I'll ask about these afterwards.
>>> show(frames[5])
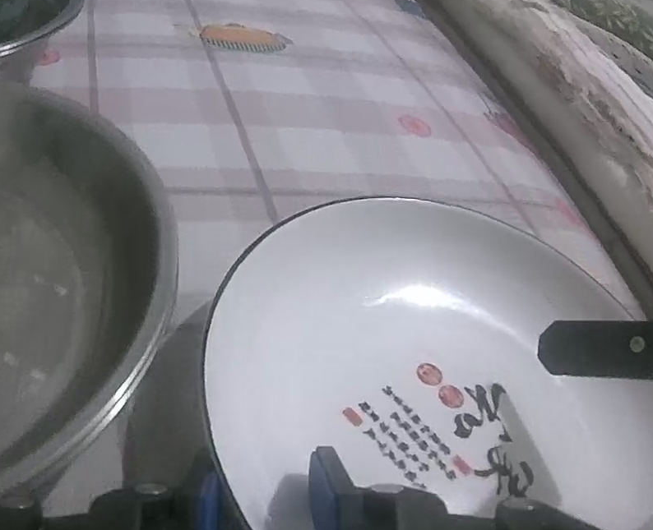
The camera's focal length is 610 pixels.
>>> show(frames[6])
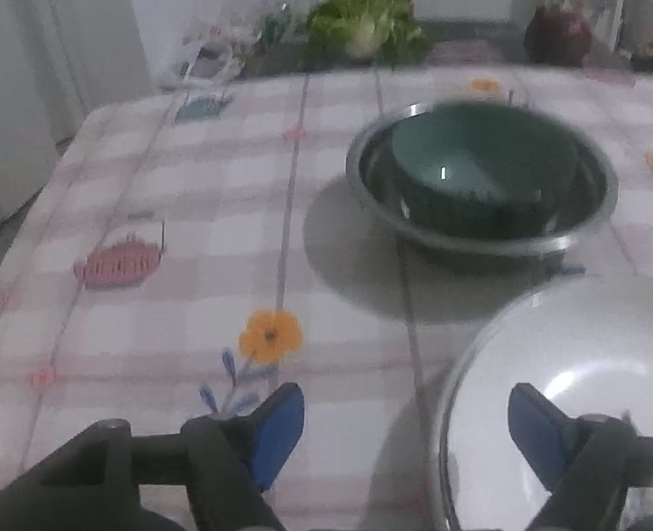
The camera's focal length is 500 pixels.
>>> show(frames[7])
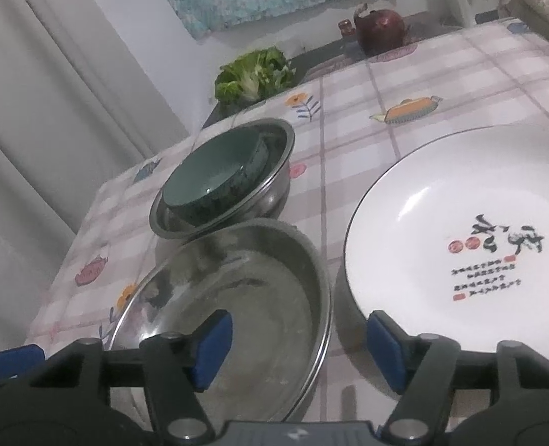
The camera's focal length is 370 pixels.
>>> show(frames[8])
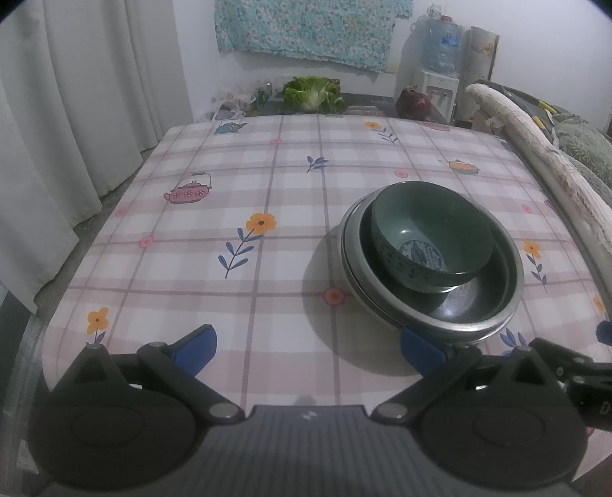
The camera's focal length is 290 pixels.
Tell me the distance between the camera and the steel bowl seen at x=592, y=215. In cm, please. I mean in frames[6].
~25.3cm
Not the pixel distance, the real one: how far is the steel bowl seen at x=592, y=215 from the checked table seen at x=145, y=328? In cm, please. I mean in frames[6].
~27.2cm
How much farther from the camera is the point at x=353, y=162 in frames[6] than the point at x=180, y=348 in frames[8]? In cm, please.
20.3cm
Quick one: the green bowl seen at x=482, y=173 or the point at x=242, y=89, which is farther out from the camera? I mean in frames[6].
the point at x=242, y=89
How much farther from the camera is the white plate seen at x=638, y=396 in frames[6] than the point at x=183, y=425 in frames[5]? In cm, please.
3.0cm
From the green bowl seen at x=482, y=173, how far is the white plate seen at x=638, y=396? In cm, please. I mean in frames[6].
~18.9cm
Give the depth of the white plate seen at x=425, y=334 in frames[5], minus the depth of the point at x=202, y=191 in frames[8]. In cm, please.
-16.8cm
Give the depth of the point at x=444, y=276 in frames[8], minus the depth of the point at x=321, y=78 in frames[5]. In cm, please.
-18.2cm
